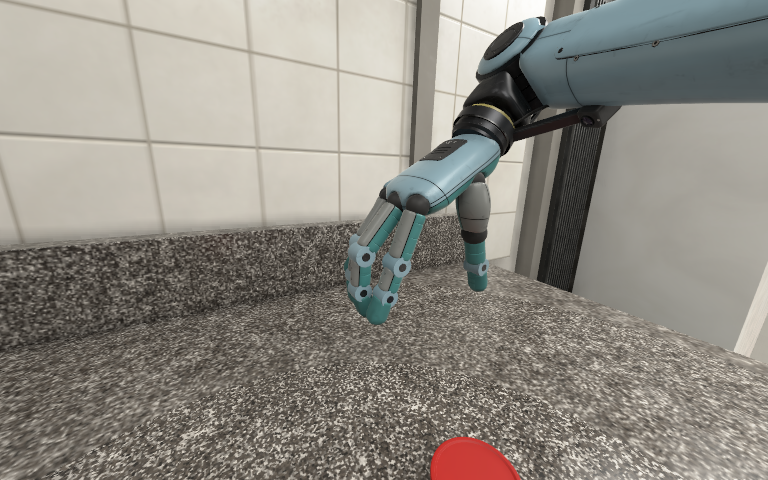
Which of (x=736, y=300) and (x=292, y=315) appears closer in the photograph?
(x=292, y=315)

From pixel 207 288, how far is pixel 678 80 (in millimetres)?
934

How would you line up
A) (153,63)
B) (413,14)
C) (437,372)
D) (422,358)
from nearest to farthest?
(437,372) → (422,358) → (153,63) → (413,14)

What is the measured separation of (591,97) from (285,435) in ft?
1.847

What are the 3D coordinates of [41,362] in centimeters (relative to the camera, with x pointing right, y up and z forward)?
(-70.3, -25.1, 57.5)

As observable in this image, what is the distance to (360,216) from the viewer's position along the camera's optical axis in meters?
1.035

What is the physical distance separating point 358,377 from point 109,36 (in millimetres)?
918

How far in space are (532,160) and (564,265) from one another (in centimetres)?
69.2

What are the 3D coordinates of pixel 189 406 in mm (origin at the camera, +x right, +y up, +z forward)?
(-333, -285, 480)

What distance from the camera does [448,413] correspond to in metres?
0.480

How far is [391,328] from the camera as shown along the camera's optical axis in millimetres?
732

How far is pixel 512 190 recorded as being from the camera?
143.9 centimetres

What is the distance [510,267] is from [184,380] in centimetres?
164.1

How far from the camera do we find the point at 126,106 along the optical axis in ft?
2.166

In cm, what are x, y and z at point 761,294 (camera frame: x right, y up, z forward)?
(174.4, -25.2, 129.4)

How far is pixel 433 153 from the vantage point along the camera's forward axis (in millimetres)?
278

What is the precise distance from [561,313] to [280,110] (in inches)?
40.44

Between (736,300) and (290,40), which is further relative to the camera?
(736,300)

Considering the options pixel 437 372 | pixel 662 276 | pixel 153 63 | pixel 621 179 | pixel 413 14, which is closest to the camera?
pixel 437 372

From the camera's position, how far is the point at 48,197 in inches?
24.81

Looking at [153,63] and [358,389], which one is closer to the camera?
[358,389]

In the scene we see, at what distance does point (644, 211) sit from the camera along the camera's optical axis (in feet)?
4.799

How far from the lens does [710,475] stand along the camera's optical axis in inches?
15.43
